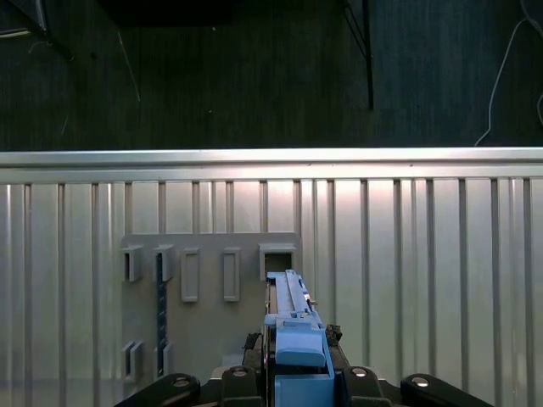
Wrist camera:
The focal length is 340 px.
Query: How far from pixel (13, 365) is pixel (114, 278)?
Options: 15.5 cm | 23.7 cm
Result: 15.5 cm
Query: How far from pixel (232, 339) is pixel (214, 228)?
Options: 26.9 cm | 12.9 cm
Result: 12.9 cm
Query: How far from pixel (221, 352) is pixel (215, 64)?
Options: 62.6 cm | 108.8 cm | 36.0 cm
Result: 108.8 cm
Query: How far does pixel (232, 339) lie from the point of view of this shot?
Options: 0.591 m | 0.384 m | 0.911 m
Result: 0.384 m
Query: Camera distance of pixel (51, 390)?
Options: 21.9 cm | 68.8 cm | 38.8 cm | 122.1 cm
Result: 38.8 cm
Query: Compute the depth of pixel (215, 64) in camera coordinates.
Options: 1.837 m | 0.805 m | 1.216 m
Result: 1.216 m
